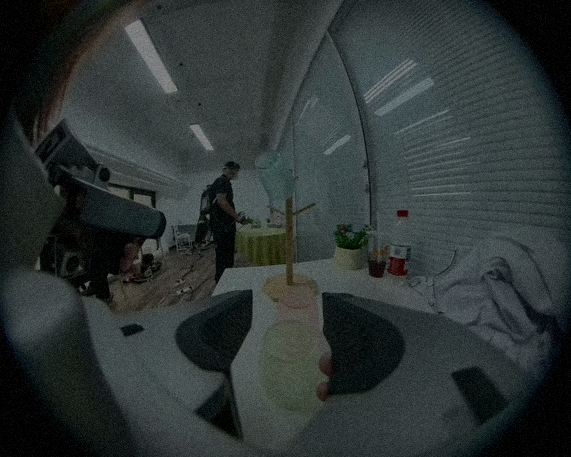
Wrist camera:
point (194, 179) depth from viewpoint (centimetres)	384.8
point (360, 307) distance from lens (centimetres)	6.7
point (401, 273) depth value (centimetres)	31.7
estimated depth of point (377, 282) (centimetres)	36.8
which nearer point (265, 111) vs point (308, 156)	point (308, 156)
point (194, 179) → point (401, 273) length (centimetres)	516.1
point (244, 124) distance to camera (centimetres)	300.1
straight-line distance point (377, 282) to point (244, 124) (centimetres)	411.2
